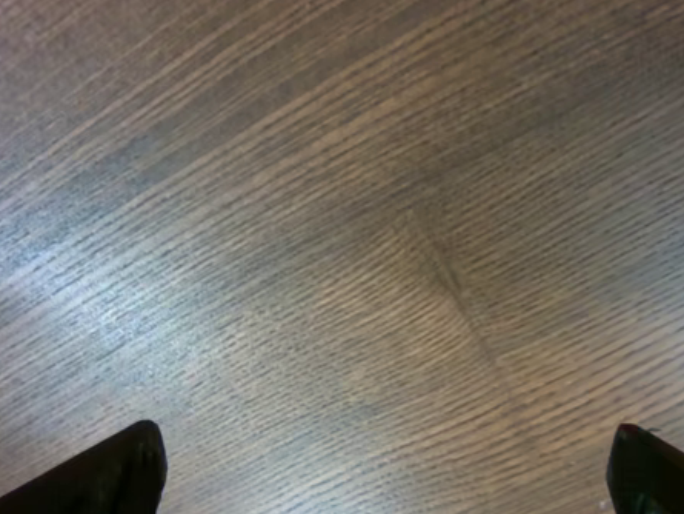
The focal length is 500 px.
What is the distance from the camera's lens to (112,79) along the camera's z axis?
0.15 meters

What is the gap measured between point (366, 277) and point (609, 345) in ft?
0.27

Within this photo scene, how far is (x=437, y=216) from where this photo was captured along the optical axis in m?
0.15

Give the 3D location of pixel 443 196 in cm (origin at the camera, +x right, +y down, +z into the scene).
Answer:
(3.1, -1.8, 14.9)

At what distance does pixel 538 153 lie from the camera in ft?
0.47

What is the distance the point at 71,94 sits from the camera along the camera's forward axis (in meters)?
0.15

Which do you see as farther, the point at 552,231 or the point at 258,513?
the point at 258,513

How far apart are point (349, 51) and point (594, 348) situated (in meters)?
0.12

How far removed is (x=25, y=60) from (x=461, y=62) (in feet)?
0.42

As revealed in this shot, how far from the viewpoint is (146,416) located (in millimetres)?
177

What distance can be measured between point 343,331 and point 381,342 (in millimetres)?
13

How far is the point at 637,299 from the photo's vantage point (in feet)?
0.49

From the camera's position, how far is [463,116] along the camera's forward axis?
0.469ft

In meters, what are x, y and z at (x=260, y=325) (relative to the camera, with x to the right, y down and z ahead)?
(-0.026, 0.022, 0.165)

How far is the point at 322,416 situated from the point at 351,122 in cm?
9.7

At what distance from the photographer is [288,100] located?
5.83 inches

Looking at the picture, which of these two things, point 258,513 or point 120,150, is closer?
point 120,150

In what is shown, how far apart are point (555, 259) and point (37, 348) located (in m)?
0.17

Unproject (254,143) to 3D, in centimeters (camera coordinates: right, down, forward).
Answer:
(-2.6, -3.4, 15.2)

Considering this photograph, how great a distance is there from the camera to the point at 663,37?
0.433ft

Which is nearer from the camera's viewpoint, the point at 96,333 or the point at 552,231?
the point at 552,231
